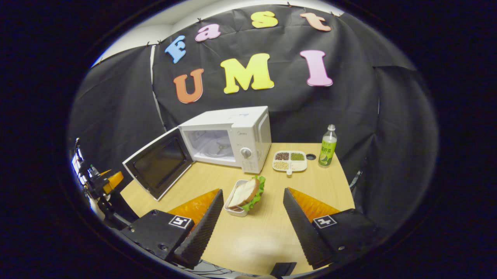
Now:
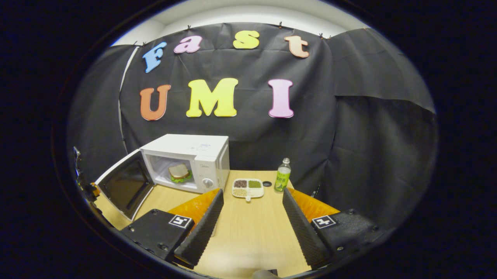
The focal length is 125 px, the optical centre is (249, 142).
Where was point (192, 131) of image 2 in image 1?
[231, 106]
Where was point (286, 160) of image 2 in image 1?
[331, 127]
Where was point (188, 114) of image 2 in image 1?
[225, 91]
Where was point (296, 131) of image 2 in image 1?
[338, 101]
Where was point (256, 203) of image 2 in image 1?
[298, 177]
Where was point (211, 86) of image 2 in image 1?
[243, 63]
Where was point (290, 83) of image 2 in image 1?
[322, 53]
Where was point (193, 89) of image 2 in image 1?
[226, 68]
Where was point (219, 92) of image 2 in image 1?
[253, 67]
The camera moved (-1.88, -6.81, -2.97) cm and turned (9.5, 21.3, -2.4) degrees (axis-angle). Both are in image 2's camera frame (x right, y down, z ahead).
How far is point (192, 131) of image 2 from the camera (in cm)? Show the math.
In image 1: (231, 106)
Lens distortion: too large to triangulate
Depth ≈ 85.5 cm
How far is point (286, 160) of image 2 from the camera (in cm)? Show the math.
In image 1: (331, 127)
Lens distortion: too large to triangulate
Depth ≈ 52.6 cm
